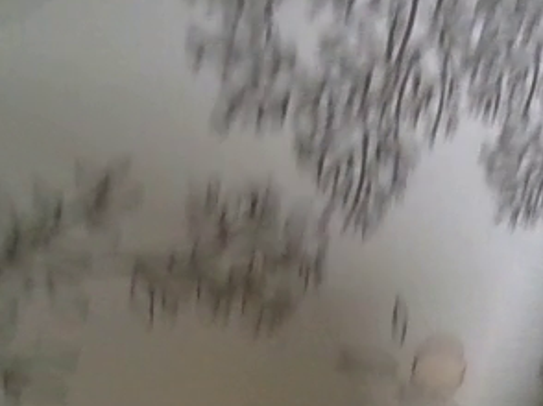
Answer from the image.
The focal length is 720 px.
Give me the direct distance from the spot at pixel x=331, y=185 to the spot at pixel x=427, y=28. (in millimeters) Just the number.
22
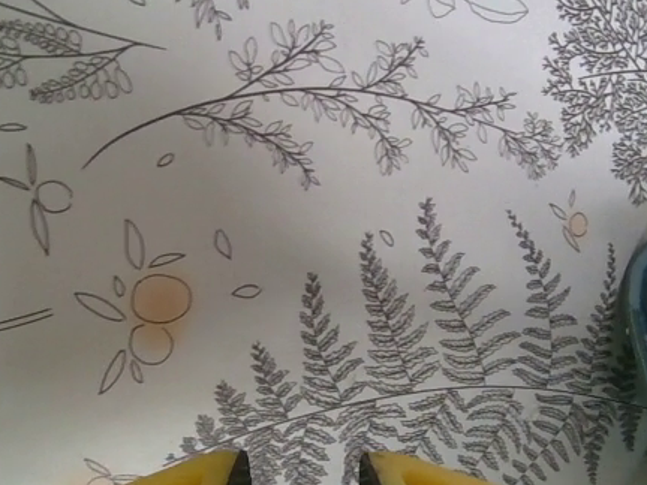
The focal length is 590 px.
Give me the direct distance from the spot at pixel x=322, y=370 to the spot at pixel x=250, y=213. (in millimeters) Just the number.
43
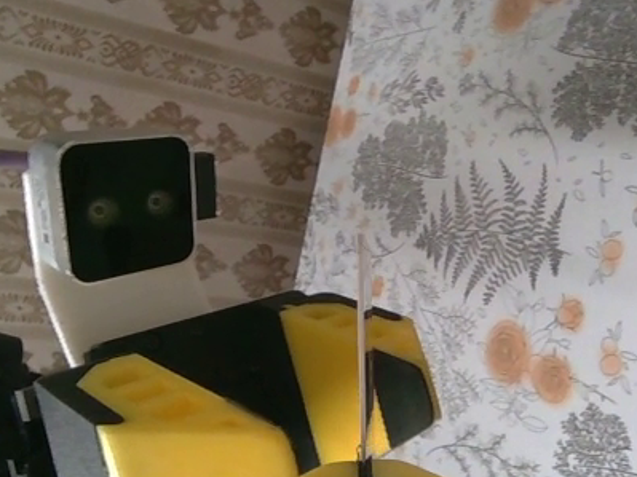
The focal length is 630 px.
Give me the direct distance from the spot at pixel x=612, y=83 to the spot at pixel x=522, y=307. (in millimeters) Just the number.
141
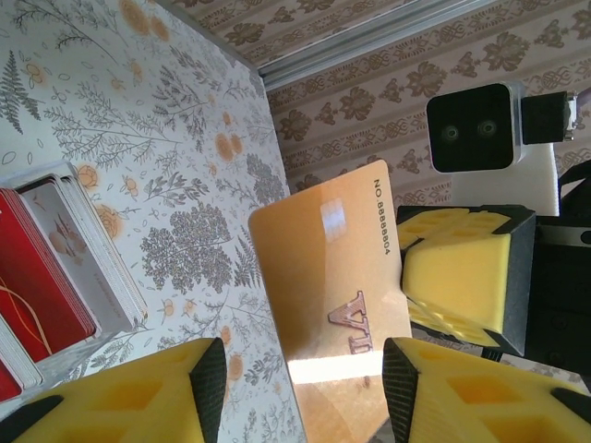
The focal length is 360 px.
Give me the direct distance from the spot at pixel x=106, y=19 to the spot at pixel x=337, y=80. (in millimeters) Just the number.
474
